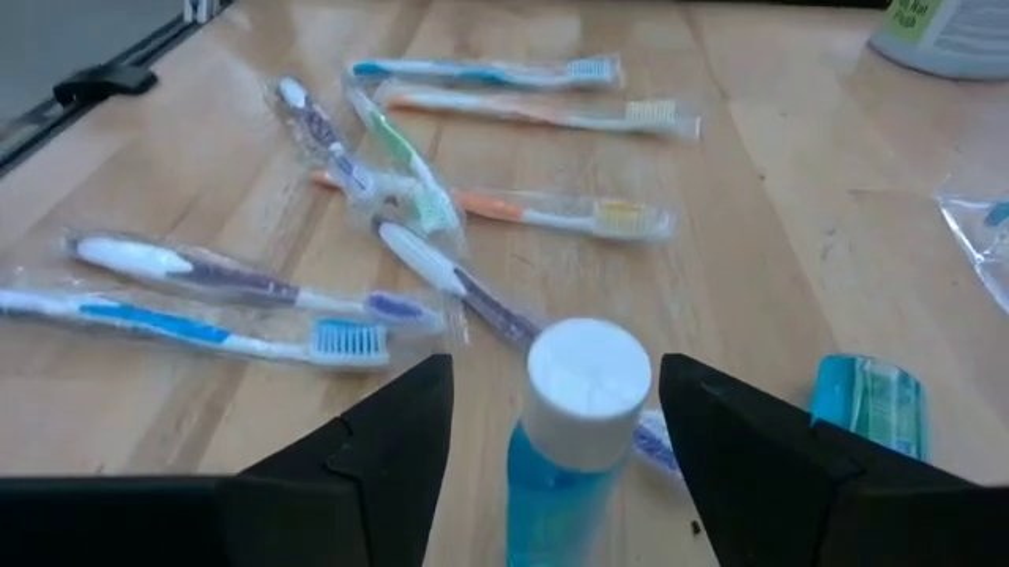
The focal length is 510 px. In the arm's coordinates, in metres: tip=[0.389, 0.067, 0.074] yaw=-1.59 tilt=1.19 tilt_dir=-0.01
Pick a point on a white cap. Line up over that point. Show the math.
White cap: pixel (584, 413)
Spot straight below the gripper: (555, 372)
Gap right in the image ≈ 0.002 m
Gap up in the image ≈ -0.019 m
Image right, in the arm's axes = (cos(yaw), sin(yaw)) = (cos(-1.59), sin(-1.59)) = (-0.019, -1.000)
Image up, in the arm's axes = (-sin(yaw), cos(yaw)) = (1.000, -0.019)
Move = gap right × image right + gap up × image up = 0.002 × (-0.019, -1.000) + (-0.019) × (1.000, -0.019) = (-0.019, -0.002) m
Goal = tip + move = (0.389, 0.067) + (-0.019, -0.002) = (0.370, 0.065) m
Distance to move = √((-0.019)² + (-0.002)²) = 0.019 m
Lined up before the move (within 0.02 m)? 0.019 < 0.02, so yes
